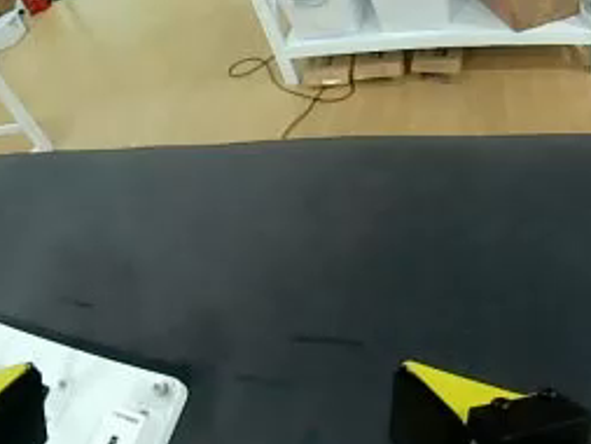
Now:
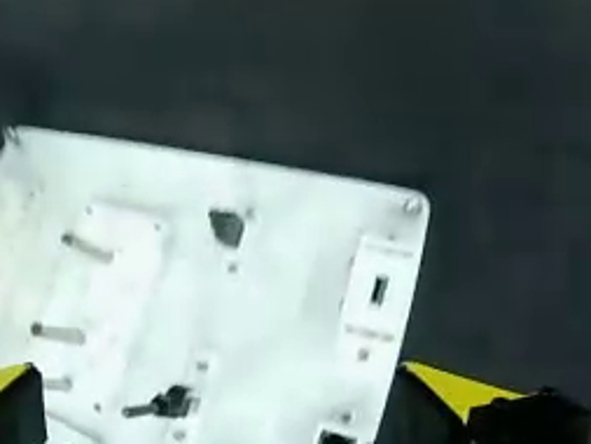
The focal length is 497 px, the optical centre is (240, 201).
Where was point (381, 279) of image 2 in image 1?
[118, 438]
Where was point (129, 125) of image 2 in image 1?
[23, 315]
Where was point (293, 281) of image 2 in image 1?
[83, 436]
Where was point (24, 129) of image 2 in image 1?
out of view
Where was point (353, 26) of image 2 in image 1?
[177, 243]
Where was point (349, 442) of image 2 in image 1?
out of view
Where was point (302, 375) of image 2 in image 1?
out of view
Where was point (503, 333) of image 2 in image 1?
out of view
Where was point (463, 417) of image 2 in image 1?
on the gripper
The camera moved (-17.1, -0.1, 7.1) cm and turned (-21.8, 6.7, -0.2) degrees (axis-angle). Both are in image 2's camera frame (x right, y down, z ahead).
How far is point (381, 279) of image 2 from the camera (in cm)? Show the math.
In image 1: (118, 438)
Lens distortion: too large to triangulate
Depth ≈ 21.9 cm
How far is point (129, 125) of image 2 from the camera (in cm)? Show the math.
In image 1: (23, 315)
Lens distortion: too large to triangulate
Depth ≈ 32.6 cm
